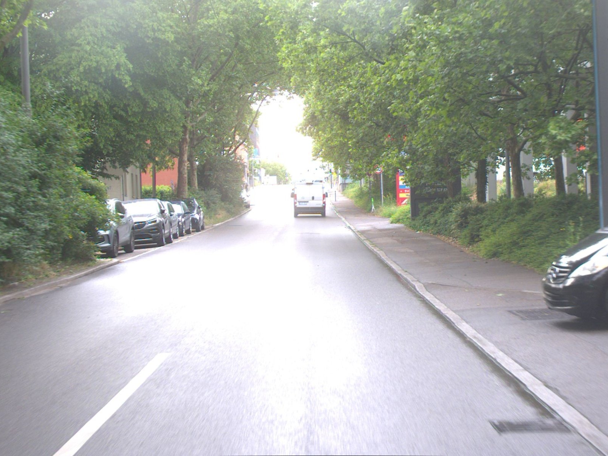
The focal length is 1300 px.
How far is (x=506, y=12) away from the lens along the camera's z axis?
77.0 feet

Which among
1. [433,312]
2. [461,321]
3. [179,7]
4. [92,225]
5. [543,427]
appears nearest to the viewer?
[543,427]

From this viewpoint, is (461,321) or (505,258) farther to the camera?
(505,258)

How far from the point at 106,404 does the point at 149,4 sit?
167 ft

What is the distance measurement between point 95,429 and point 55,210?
14343 millimetres

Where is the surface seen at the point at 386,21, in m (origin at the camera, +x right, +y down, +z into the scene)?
(2.24, -5.59, 35.34)

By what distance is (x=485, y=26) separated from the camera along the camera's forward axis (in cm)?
2432

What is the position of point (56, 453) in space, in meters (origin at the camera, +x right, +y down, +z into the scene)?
(-1.52, 1.37, 8.00)

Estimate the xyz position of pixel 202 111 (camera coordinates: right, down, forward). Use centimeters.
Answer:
(-523, -599, 6739)

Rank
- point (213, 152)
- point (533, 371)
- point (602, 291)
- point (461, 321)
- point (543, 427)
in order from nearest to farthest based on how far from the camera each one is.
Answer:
point (543, 427) → point (533, 371) → point (602, 291) → point (461, 321) → point (213, 152)

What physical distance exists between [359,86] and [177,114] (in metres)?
18.0

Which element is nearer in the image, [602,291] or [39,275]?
[602,291]

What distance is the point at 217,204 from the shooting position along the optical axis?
2789 inches

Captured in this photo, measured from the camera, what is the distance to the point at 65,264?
2727 centimetres

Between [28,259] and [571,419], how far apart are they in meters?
14.7

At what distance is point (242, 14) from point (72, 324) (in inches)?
1825

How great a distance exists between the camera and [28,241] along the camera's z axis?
21362 millimetres

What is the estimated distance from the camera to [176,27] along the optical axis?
59.7 meters

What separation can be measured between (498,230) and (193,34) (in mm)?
32810

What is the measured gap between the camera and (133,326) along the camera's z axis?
1622 cm

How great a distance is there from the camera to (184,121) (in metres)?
61.2

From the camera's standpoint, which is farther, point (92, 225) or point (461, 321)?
point (92, 225)

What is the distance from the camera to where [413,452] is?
8078 millimetres
